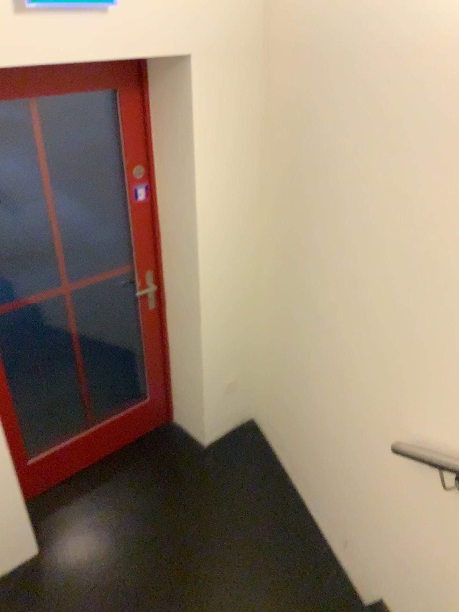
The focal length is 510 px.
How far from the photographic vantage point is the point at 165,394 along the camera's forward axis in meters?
3.16

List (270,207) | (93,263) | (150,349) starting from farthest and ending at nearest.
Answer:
(93,263), (150,349), (270,207)

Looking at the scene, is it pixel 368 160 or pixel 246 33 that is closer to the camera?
pixel 368 160

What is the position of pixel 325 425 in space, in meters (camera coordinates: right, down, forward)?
(0.43, 0.56, 2.30)

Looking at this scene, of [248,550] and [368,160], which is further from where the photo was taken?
[248,550]

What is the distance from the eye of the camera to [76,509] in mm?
2682

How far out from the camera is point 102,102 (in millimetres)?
3072

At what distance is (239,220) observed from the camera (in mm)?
2545

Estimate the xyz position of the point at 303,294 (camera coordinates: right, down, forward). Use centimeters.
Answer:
(33, -2, 228)

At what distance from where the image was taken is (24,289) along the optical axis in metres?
3.12

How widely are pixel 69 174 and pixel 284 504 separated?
242 centimetres

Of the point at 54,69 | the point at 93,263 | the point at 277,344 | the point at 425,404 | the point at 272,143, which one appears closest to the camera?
the point at 425,404

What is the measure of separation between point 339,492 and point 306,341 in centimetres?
68

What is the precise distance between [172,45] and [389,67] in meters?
0.88

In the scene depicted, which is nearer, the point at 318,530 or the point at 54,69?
the point at 54,69

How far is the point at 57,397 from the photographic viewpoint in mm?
3492

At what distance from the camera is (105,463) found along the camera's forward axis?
2953mm

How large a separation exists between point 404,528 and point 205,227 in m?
1.49

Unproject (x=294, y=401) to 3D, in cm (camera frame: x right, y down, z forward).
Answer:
(33, 52, 260)

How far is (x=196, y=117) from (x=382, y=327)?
1160 mm

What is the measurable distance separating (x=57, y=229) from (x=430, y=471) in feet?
9.34

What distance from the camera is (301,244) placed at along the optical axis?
2.22 metres

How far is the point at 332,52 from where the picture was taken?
174 centimetres
